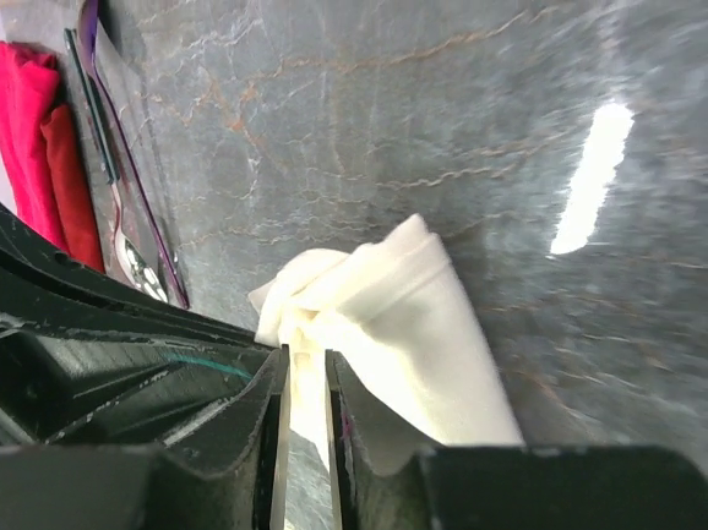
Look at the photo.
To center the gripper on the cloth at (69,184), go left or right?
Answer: It's left for the cloth at (69,184).
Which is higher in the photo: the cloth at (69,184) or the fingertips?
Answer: In the photo, the cloth at (69,184) appears higher than the fingertips.
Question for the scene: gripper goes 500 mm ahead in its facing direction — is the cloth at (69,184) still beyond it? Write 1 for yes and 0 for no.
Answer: 0
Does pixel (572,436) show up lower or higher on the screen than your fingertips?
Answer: In the picture, pixel (572,436) appears lower than the fingertips.
